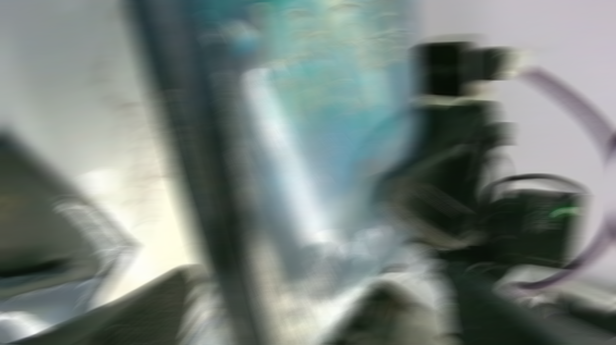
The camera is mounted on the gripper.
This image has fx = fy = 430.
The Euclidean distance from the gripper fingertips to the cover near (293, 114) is 5.6 cm.
